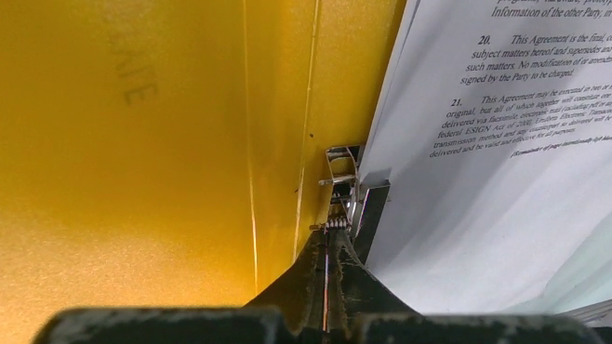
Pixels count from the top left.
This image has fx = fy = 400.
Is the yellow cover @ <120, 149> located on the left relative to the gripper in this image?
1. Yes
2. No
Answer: 1
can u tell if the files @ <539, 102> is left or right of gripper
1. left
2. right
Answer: 2
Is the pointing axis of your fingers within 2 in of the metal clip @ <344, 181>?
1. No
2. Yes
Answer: 2
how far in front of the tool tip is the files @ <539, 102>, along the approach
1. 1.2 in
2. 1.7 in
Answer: 2
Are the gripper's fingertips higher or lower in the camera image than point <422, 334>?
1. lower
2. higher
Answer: 2
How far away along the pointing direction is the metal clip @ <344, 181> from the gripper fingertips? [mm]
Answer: 8 mm
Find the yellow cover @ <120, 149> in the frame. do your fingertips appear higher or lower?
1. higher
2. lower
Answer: 2
